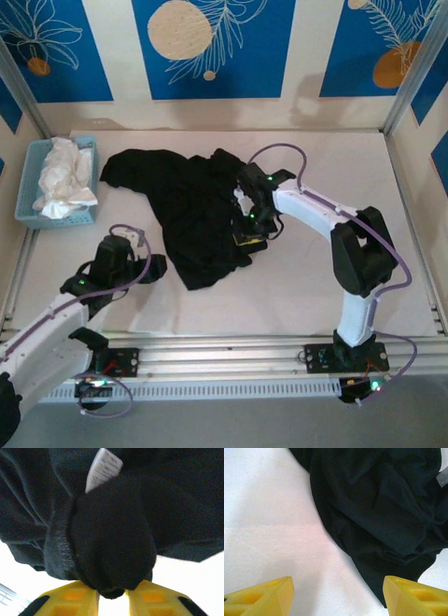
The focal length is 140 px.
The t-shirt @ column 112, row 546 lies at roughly 7.0 centimetres from the camera.
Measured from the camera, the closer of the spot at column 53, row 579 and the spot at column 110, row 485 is the spot at column 110, row 485.
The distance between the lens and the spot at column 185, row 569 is 14.6 centimetres.
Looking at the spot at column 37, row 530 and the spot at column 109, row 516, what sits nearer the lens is the spot at column 109, row 516.
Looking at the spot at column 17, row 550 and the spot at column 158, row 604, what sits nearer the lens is the spot at column 158, row 604.
